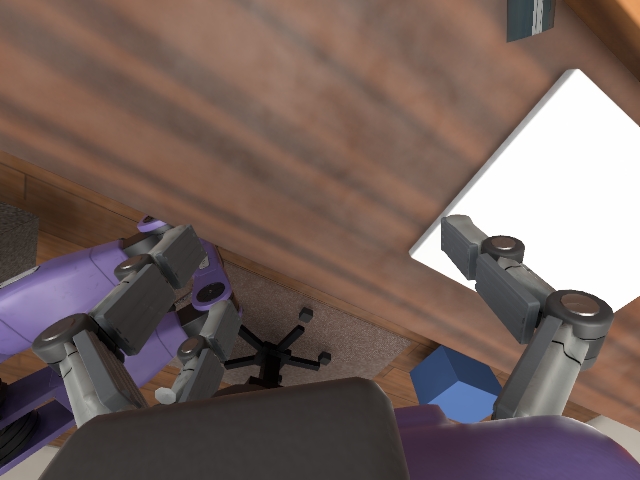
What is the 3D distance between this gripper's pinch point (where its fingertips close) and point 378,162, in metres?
0.092

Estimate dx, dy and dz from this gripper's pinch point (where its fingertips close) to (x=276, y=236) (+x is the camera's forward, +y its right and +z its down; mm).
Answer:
(78, -41, -12)

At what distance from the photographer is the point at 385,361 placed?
1.464m

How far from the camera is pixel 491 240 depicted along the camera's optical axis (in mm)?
114

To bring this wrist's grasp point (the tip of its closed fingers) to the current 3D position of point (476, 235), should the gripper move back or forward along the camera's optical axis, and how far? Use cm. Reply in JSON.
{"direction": "back", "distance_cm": 3.4}

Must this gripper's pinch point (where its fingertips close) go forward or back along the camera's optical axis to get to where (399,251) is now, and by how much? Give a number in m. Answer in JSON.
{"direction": "forward", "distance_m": 0.087}

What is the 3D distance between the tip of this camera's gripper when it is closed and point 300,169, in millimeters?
82

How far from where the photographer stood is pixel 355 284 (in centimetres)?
25.9

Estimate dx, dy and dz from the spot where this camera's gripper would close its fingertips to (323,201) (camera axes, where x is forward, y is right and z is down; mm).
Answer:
(62, 0, -40)

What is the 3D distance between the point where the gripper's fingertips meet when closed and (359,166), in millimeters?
85

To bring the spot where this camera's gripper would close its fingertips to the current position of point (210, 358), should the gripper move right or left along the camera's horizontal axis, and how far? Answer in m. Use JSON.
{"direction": "left", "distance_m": 0.058}

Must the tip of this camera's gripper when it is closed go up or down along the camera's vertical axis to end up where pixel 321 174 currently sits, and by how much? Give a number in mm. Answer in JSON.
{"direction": "up", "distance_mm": 59}

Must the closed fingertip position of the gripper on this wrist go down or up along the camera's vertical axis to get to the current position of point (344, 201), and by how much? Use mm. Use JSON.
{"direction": "up", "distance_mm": 40}

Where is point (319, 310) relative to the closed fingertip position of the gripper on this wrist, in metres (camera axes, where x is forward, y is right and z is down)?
(1.118, -0.005, 0.324)

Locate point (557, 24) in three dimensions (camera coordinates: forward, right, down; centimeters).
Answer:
(16.1, 14.2, -12.9)

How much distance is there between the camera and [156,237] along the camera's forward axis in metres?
0.510

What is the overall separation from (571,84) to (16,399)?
2.757ft

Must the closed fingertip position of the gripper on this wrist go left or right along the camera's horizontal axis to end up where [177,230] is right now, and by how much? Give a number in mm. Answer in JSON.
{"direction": "left", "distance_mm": 74}

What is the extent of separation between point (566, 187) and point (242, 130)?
0.796 feet

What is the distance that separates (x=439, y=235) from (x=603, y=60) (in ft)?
0.479
